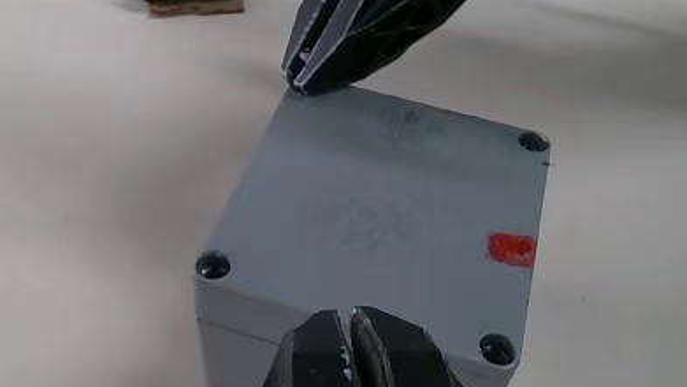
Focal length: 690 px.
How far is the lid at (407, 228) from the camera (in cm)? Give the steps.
Physical size ~ 7.2 cm
Opposite edges: (228, 203), (534, 246)
Apparent size = sqrt((534 - 228)**2 + (246 - 203)**2) = 309 px
Depth = focal length * physical size / apparent size = 690 * 7.2 / 309 = 16.1 cm
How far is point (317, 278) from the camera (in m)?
0.15
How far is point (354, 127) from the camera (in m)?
0.18
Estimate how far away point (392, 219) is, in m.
0.16
